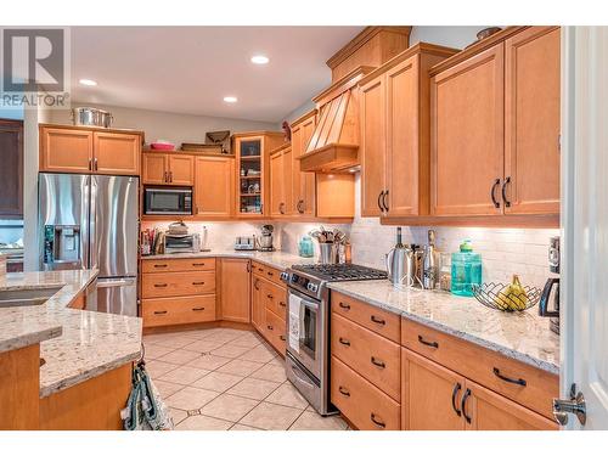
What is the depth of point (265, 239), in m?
5.309
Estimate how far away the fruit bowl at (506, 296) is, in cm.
182.0
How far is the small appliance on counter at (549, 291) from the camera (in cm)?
147.3
